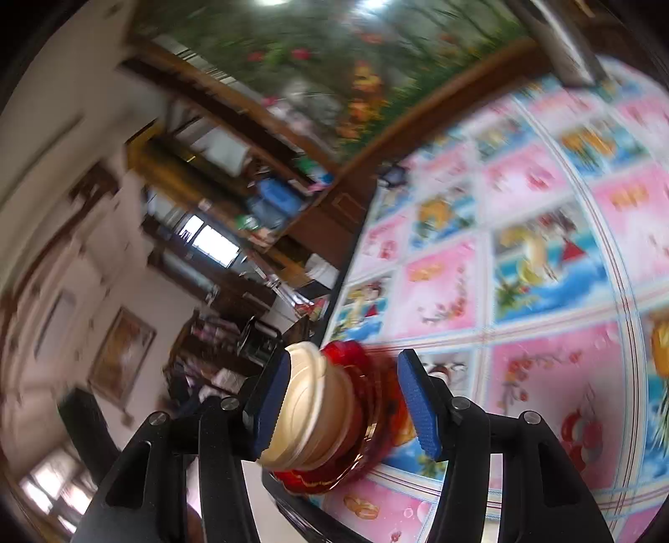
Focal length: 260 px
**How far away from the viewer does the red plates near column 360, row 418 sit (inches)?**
9 in.

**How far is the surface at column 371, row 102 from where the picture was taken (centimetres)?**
107 cm.

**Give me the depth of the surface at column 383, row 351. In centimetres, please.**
32 cm.

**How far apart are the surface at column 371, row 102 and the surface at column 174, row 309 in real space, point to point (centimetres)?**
480 cm.

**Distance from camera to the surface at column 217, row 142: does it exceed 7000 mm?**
No.

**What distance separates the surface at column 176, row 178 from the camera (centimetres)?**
177 cm.

